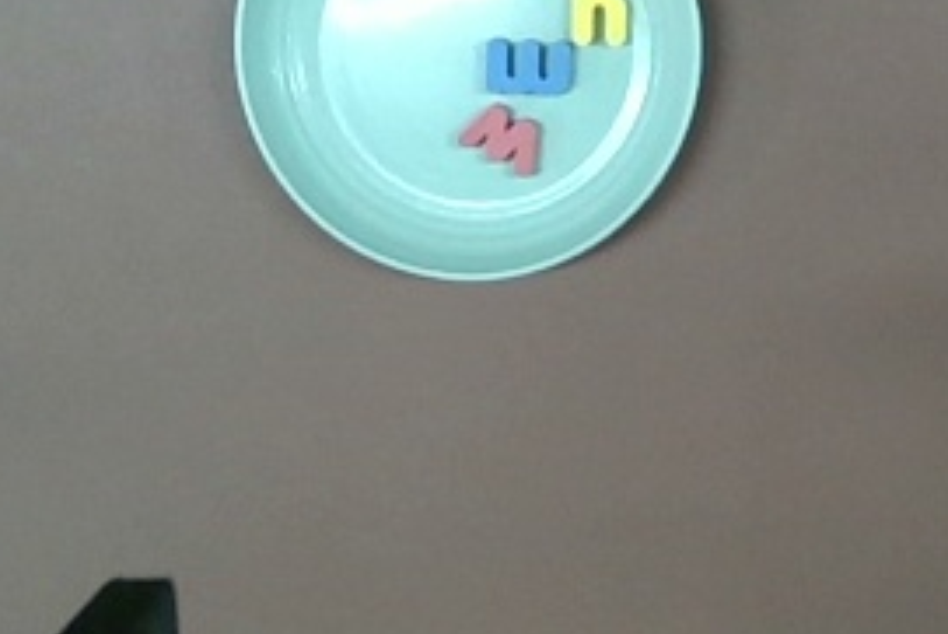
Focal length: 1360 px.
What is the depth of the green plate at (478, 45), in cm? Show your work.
True size ~ 19.9 cm
Endpoints: (236, 45), (701, 45)
Apparent size = 701 - 236 = 465 px
Distance from the camera = focal length * true size / apparent size = 1360 * 19.9 / 465 = 58.2 cm
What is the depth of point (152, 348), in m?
0.619
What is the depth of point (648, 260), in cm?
60.9
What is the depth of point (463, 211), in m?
0.601
